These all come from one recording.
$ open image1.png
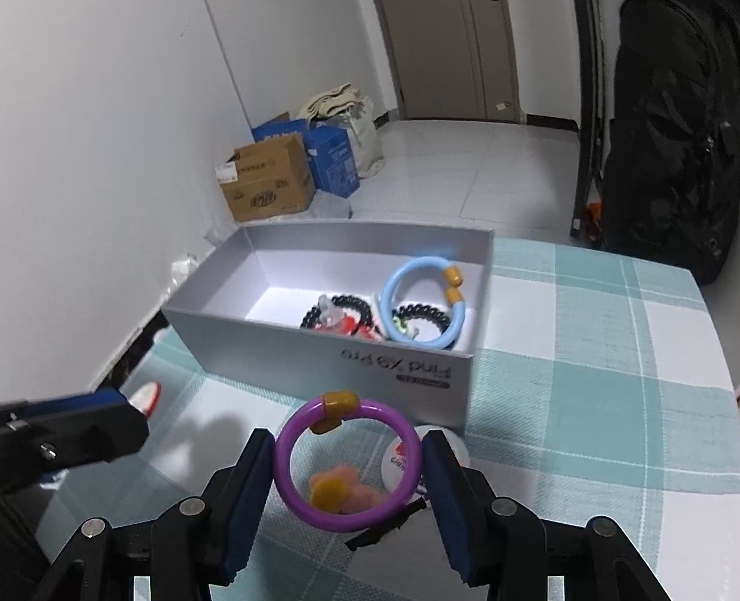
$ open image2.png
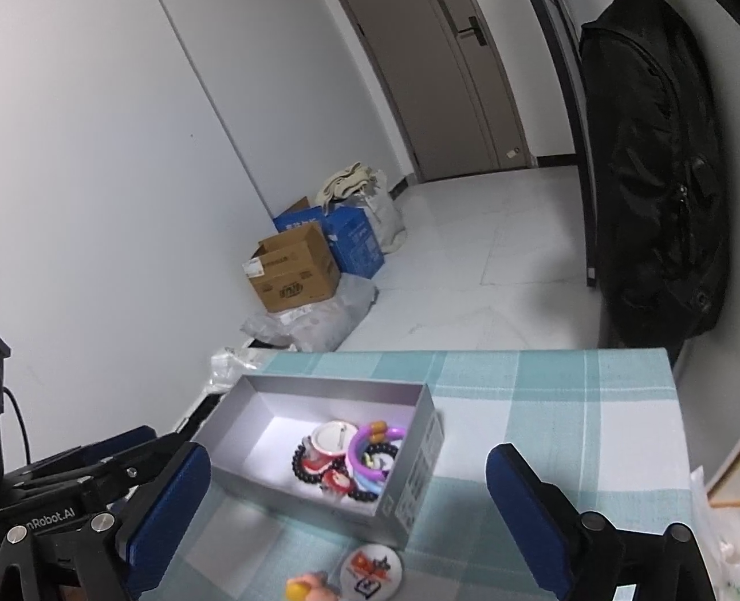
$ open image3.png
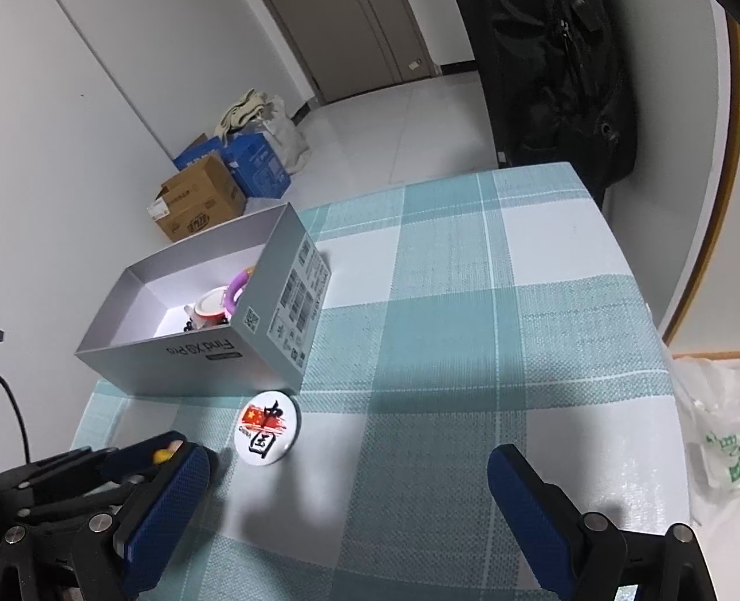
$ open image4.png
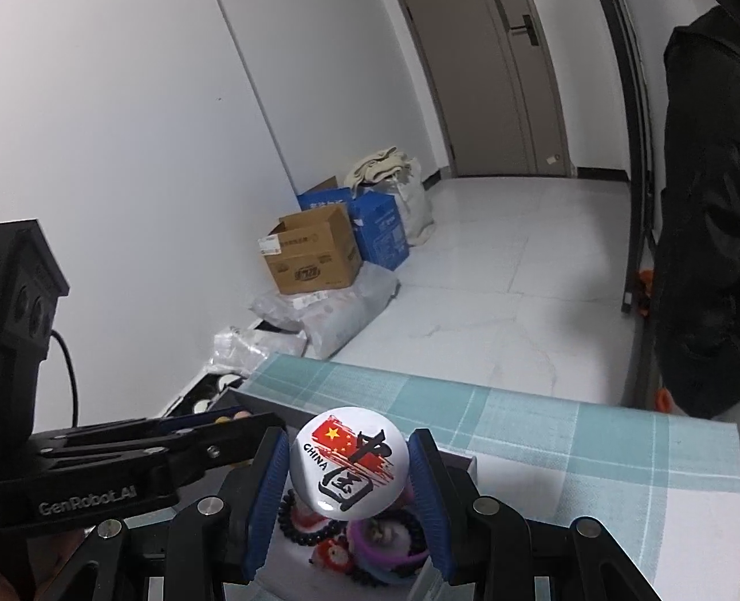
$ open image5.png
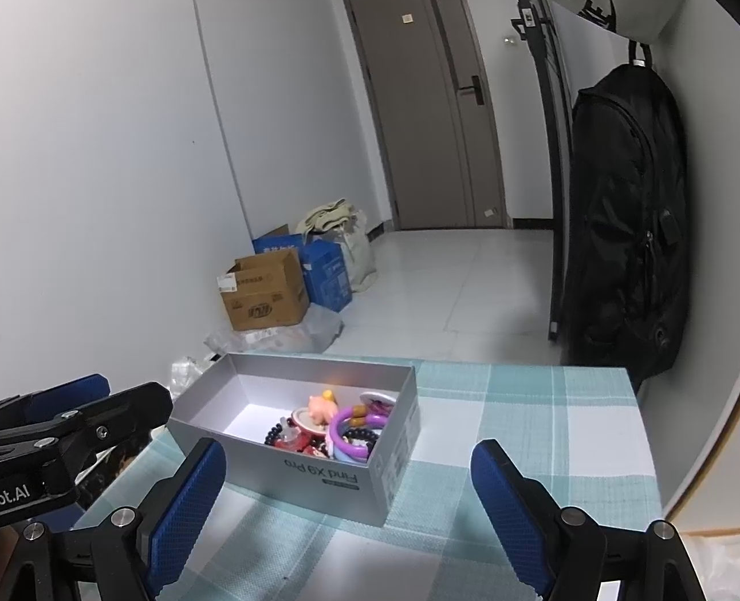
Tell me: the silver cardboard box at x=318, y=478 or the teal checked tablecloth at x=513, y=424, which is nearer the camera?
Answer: The silver cardboard box.
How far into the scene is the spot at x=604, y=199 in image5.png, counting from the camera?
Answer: About 33.8 centimeters.
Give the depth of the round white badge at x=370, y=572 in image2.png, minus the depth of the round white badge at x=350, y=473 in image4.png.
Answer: 6.3 centimeters.
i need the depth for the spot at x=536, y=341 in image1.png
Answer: About 20.3 centimeters.
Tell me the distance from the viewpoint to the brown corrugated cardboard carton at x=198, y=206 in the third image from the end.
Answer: About 100.8 centimeters.
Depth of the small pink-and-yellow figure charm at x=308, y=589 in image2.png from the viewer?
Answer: About 15.8 centimeters.
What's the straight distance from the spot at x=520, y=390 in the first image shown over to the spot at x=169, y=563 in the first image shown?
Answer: About 18.1 centimeters.
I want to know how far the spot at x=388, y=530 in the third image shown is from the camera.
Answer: About 12.1 centimeters.
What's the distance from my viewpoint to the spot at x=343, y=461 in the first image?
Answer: About 16.6 centimeters.
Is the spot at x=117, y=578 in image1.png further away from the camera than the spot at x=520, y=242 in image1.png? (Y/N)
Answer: N.
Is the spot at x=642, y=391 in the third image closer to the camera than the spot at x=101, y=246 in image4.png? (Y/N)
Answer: Y.
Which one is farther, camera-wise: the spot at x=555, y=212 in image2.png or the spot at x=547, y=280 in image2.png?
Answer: The spot at x=555, y=212 in image2.png.
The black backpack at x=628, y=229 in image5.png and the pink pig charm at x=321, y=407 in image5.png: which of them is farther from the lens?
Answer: The black backpack.
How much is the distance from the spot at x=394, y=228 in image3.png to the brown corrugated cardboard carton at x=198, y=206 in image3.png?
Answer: About 97.1 centimeters.
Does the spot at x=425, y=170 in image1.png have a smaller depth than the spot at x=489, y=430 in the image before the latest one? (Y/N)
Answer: N.
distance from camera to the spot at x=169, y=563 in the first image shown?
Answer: About 4.7 centimeters.
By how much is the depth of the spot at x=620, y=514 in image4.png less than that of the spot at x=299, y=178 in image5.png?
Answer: 156.5 centimeters.
